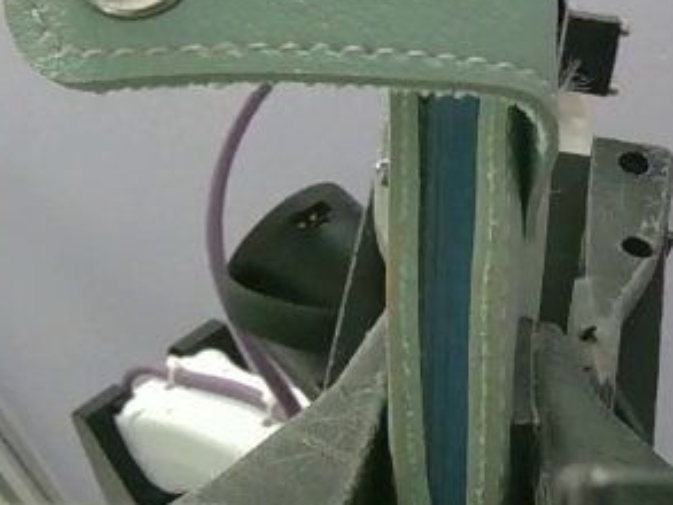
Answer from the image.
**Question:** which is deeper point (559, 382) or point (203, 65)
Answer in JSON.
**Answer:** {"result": "point (559, 382)"}

